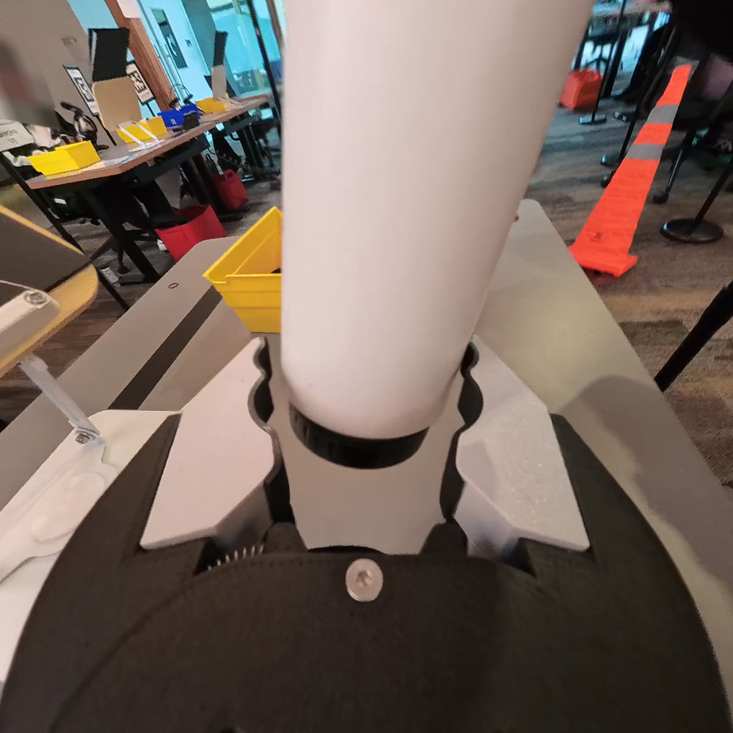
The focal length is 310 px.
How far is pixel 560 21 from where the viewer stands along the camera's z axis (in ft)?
0.181

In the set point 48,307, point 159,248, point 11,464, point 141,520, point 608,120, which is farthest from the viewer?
point 608,120

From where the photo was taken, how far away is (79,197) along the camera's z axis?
7.083 feet

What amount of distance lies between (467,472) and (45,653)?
77 mm

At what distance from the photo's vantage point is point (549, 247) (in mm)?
477

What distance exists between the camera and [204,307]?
529 millimetres

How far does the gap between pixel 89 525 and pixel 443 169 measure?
0.101 meters

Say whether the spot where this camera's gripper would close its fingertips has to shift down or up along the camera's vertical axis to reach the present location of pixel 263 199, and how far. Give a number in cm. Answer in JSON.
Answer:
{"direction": "up", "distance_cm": 175.4}

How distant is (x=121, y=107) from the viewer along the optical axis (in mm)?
1926

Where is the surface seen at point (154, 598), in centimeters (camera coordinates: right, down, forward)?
(-3.5, 3.8, 5.0)

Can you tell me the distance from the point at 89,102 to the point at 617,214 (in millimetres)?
3858

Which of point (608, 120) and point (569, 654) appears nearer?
point (569, 654)

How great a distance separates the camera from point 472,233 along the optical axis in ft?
0.239

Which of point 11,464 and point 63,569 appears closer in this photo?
point 63,569

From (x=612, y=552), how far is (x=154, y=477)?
3.72 inches

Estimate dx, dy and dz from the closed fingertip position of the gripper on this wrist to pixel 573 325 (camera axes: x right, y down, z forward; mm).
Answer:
(243, -32, 208)

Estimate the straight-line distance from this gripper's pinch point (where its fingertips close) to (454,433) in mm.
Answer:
183

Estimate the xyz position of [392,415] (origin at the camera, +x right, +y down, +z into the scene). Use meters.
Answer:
(0.009, 0.016, 0.100)

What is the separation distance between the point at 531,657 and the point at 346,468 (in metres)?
0.254

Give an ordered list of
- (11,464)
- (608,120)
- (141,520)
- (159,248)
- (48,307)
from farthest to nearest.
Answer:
(608,120) > (159,248) > (11,464) > (48,307) > (141,520)

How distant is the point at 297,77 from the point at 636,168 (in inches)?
71.94

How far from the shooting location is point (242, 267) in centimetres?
43.6

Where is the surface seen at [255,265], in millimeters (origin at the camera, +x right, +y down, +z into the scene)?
(-167, -152, 464)

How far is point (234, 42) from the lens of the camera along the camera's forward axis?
4.793 m

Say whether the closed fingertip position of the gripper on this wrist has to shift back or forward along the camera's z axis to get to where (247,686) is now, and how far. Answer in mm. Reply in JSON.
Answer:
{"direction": "back", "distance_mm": 113}

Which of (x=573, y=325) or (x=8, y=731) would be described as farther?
(x=573, y=325)

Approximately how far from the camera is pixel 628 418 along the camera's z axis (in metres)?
0.274
